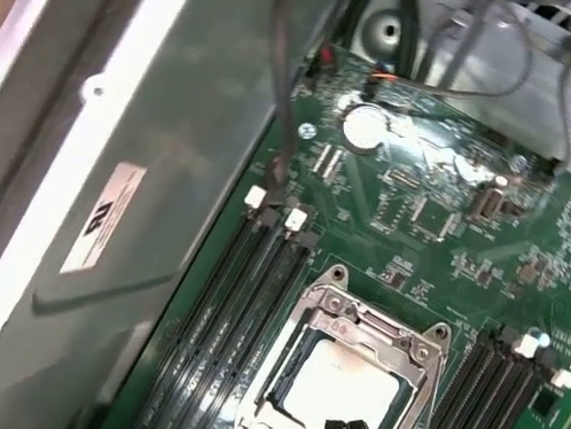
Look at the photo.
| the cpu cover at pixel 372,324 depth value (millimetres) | 206 |
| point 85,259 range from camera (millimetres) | 115 |
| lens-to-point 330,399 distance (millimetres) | 203 |
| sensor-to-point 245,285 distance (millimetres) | 214 |
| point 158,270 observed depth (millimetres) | 181 |
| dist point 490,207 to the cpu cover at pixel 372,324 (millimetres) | 74 |
